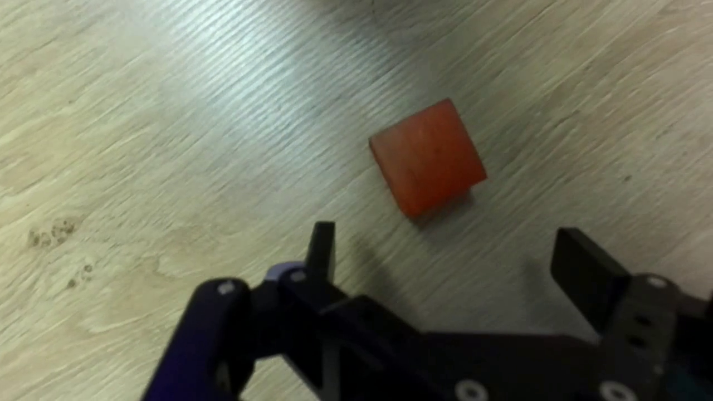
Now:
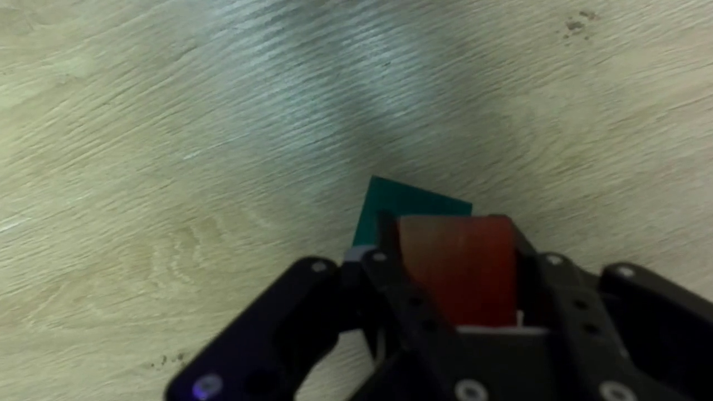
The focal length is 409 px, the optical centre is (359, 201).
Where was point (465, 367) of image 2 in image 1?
on the gripper
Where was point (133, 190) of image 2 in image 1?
hidden
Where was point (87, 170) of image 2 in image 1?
hidden
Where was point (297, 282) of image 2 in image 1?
on the gripper
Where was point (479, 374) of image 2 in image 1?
on the gripper
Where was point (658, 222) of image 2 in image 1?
out of view
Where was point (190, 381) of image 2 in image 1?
on the gripper
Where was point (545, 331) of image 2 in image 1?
on the gripper
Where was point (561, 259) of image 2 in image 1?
on the gripper
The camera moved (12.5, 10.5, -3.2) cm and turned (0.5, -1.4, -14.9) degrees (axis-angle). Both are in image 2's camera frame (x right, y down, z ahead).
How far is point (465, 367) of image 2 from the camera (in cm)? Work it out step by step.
Same point in image 1: it moves with the camera, so can't triangulate
Depth ≈ 7.4 cm
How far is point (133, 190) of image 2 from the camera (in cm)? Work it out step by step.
Same point in image 1: hidden, so can't triangulate
Depth ≈ 24.4 cm
